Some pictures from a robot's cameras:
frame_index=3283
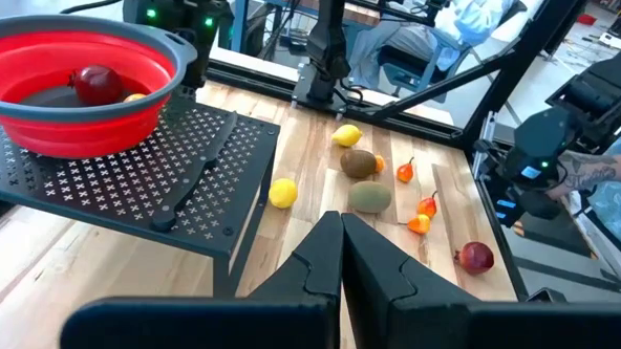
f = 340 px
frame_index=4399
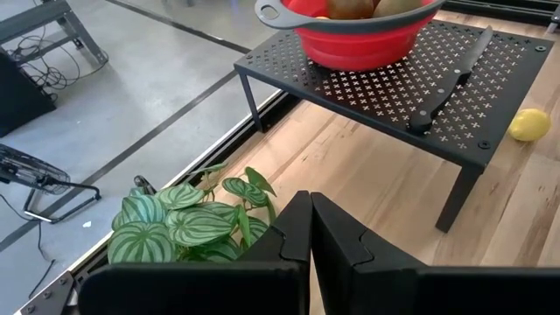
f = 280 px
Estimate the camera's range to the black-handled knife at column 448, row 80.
293 mm.
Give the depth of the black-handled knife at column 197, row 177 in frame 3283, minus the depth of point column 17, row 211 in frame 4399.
-1299 mm.
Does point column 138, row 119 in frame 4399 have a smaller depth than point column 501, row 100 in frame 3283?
No.
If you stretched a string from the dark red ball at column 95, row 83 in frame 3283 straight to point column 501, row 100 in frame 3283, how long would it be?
764 mm.
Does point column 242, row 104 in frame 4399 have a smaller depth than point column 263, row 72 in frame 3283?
No.
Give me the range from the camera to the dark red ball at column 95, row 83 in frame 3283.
366 mm.
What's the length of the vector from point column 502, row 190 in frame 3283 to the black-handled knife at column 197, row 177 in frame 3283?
788 mm.
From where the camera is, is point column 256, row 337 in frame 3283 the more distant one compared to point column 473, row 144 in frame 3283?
No.
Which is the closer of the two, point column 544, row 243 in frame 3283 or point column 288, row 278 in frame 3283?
Point column 288, row 278 in frame 3283.
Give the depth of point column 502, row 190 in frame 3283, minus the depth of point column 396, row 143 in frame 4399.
421 mm.
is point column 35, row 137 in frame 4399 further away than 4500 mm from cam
No.
